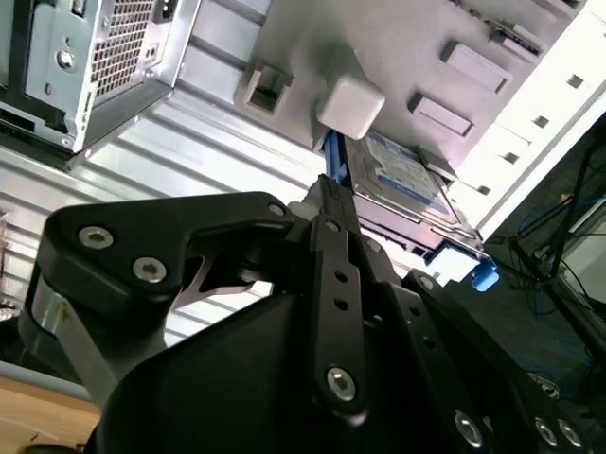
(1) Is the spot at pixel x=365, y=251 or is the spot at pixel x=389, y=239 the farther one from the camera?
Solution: spot at pixel x=389, y=239
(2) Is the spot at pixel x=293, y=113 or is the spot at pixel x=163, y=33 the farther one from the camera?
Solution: spot at pixel x=293, y=113
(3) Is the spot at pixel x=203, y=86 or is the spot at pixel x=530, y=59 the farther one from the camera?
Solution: spot at pixel x=203, y=86
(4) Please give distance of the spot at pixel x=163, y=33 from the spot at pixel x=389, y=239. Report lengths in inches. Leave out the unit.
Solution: 9.1
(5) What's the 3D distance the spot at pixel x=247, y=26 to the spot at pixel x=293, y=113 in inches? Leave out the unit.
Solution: 3.2
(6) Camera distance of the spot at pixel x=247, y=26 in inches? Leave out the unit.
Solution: 12.2
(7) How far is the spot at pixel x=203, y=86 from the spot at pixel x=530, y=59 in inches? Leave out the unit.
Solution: 10.7
